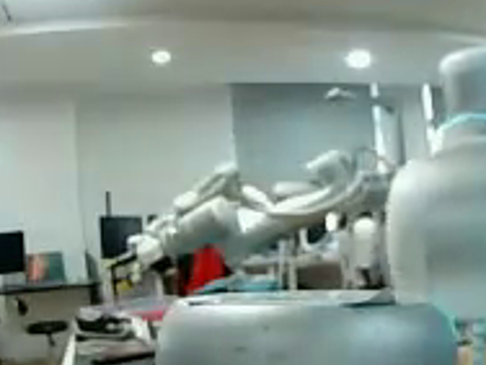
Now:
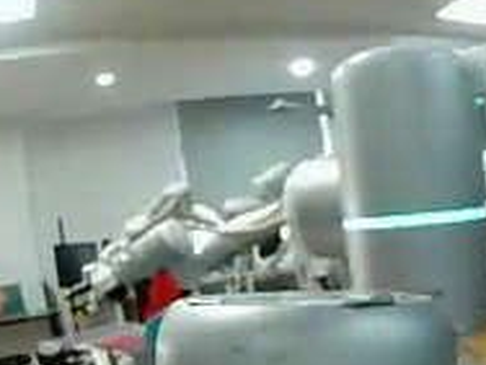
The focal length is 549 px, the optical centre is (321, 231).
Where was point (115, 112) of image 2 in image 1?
[169, 90]
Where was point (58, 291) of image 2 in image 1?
[100, 261]
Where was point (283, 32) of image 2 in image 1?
[340, 23]
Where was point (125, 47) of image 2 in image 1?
[183, 27]
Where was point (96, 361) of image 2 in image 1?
[136, 329]
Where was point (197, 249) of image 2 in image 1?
[244, 229]
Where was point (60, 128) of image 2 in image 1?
[113, 101]
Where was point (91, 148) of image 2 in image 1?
[143, 124]
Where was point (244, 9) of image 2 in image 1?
out of view
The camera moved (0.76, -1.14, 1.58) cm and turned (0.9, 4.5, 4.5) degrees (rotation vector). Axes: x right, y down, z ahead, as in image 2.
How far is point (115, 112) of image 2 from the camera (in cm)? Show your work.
Match in image 1: (169, 90)
Lens distortion: too large to triangulate
Depth by eye ≈ 471.9 cm
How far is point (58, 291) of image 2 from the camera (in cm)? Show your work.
Match in image 1: (100, 261)
Lens distortion: too large to triangulate
Depth by eye ≈ 430.4 cm
